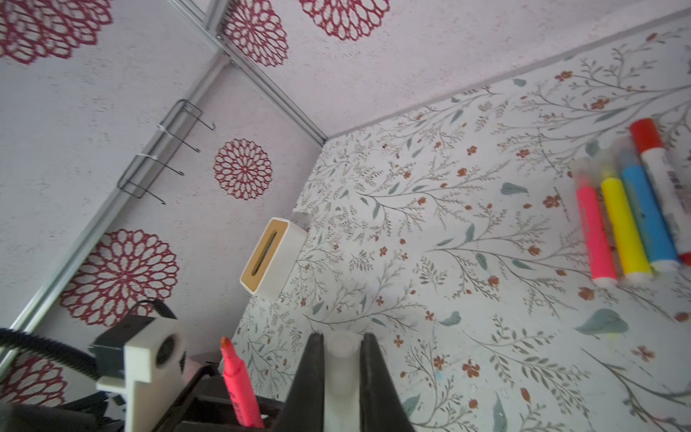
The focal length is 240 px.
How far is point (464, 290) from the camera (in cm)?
30.2
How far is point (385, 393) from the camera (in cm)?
6.4
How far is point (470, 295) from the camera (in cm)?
29.5
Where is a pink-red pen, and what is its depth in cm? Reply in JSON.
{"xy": [236, 375], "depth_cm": 17.0}
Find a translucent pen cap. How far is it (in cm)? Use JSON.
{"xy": [581, 165], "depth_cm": 27.1}
